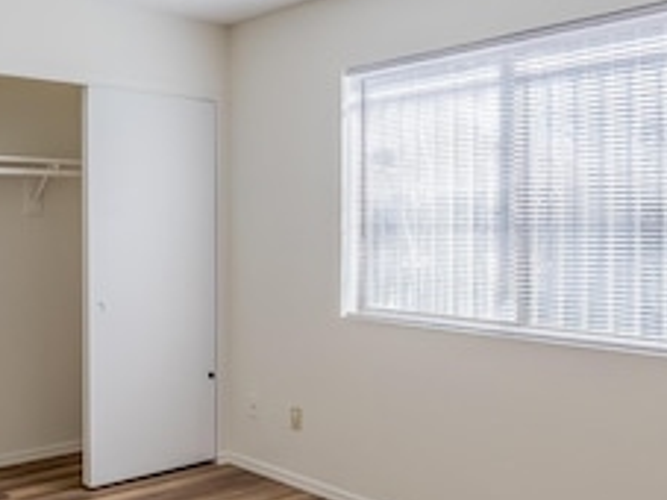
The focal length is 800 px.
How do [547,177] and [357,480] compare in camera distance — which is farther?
[357,480]

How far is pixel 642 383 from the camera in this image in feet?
9.72

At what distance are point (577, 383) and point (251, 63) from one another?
2.49 meters

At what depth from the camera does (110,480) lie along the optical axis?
13.5 feet

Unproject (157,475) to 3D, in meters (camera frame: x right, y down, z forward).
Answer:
(-0.99, 1.24, 4.33)

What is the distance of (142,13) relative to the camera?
4219 millimetres

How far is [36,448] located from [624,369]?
3302 millimetres

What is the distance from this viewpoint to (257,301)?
447 centimetres

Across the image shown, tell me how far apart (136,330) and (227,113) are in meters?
1.37

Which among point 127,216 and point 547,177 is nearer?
point 547,177

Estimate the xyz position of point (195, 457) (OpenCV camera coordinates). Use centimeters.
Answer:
(-81, 119, 452)

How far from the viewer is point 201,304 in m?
4.52

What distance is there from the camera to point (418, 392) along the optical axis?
3.68 m

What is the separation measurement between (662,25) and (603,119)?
1.21 ft

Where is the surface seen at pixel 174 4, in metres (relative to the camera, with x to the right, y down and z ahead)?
(-0.85, -1.28, 4.15)

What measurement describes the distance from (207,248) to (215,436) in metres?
1.10

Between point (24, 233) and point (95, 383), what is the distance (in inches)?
41.7

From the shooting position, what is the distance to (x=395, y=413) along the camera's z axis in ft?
12.4

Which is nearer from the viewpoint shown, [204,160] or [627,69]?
[627,69]

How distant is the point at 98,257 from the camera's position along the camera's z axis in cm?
408

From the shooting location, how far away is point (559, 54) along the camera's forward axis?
3.25 meters
